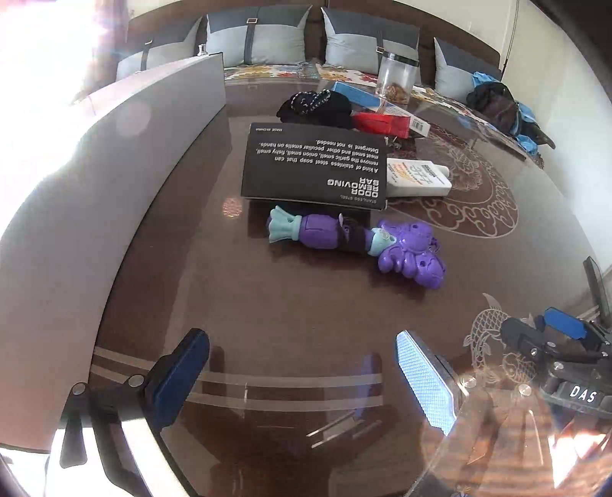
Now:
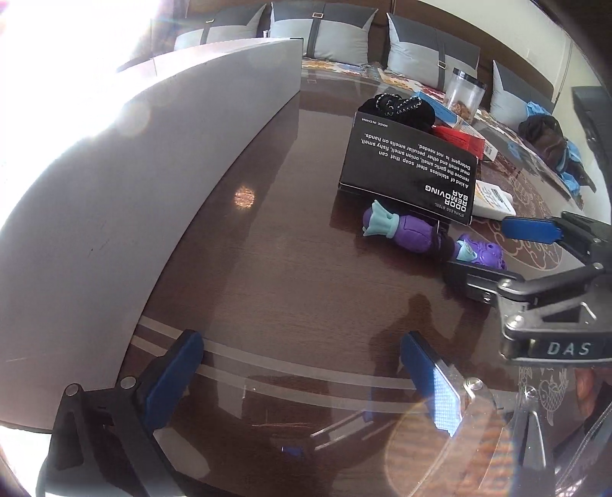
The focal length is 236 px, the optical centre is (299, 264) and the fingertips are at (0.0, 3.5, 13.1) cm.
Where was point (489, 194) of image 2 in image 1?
[418, 172]
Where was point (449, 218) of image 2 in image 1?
[359, 207]
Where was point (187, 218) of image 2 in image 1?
[121, 253]
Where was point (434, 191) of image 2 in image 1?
[338, 183]
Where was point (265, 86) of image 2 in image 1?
[183, 110]
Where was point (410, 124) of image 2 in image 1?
[313, 121]
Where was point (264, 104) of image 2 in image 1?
[185, 128]
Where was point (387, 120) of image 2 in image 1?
[282, 124]
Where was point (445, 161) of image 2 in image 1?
[348, 150]
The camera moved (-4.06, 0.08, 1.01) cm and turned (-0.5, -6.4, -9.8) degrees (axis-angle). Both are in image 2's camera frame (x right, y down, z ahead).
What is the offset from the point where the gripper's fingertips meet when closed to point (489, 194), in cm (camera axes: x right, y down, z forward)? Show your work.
Same point in image 1: (418, 172)
Lens distortion: too large to triangulate
Depth by eye ≈ 18.1 cm
Right of the camera ≈ 20.0 cm
Down from the camera ≈ -7.4 cm
From the fingertips = (right, down, depth) - fingertips = (20.0, -7.4, 18.1) - (0.0, 3.5, 13.1) = (20.0, -10.9, 5.0) cm
Between the fingers? no
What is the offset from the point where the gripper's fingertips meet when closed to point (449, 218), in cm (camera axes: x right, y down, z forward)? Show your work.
Same point in image 1: (359, 207)
Lens distortion: too large to triangulate
Depth by eye ≈ 13.9 cm
Right of the camera ≈ 10.5 cm
Down from the camera ≈ -3.3 cm
From the fingertips = (right, down, depth) - fingertips = (10.5, -3.3, 13.9) - (0.0, 3.5, 13.1) = (10.5, -6.8, 0.8) cm
Between the fingers? no
